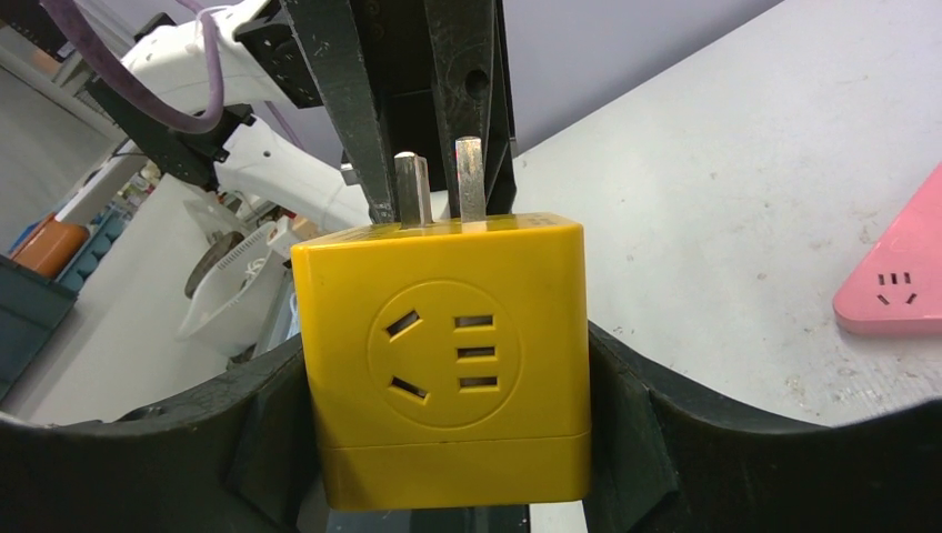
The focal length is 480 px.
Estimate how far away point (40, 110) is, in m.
2.47
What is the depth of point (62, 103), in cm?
259.0
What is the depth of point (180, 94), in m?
0.37
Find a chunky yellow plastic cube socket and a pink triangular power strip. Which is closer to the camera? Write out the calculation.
Chunky yellow plastic cube socket: pixel (442, 304), depth ≈ 9.3 cm
Pink triangular power strip: pixel (888, 300), depth ≈ 30.9 cm
Compare the depths: 9.3 < 30.9
Closer to the camera: chunky yellow plastic cube socket
